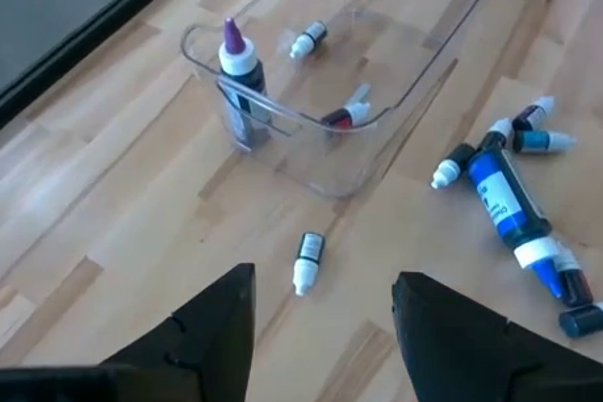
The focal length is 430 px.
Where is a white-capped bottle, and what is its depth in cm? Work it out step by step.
Position in the image: (310, 247)
Edges: (300, 295), (314, 232)
Size in the image = √((314 - 300)² + (295 - 232)²) = 65 px
Physical size ≈ 4.9 cm
Depth = focal length × physical size / size in the image = 430 × 4.9 / 65 = 32.4 cm
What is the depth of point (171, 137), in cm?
41.2
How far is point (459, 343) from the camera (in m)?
0.07
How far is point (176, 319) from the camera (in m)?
0.07
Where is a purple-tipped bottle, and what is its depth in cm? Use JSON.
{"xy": [250, 116], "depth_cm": 32.9}
